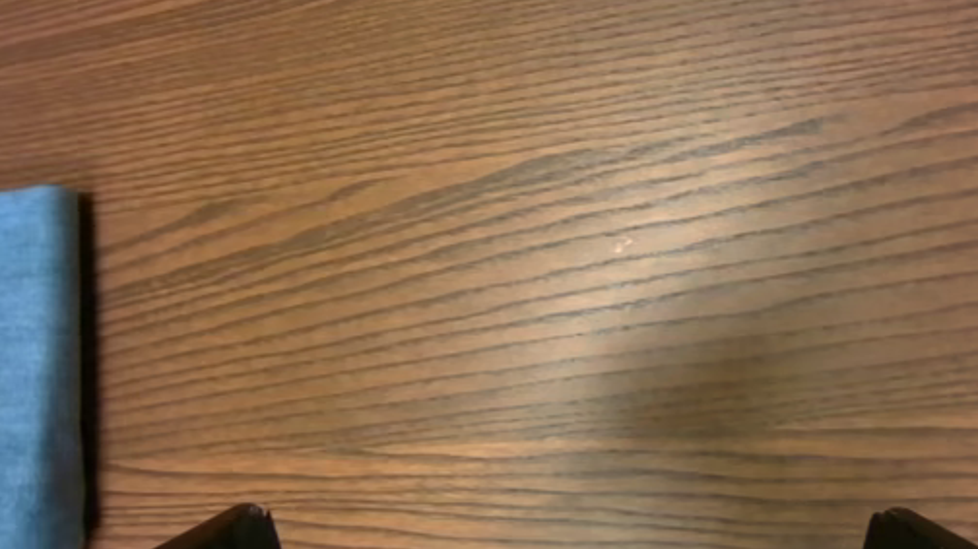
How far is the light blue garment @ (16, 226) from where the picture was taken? 11.2 inches
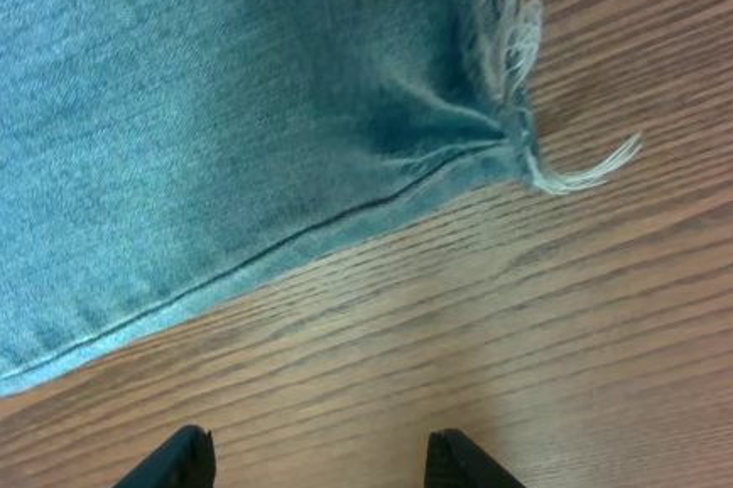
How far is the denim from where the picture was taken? 5.4 inches
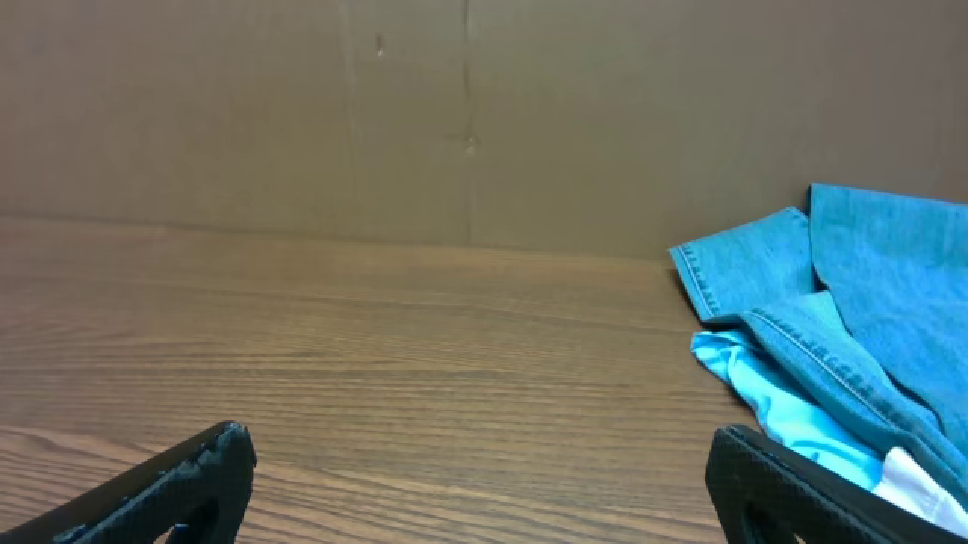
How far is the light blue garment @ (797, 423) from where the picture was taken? 13.3 inches
